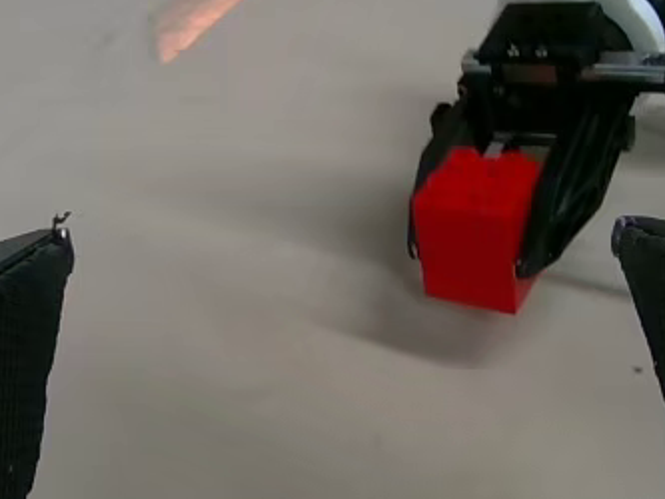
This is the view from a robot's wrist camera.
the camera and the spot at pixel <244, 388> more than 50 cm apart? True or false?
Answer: false
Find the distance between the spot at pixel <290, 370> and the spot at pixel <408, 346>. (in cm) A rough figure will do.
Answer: approximately 4 cm
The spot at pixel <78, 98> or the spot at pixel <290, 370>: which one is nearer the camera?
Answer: the spot at pixel <290, 370>
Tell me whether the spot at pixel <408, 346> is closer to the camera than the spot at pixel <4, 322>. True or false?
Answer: false
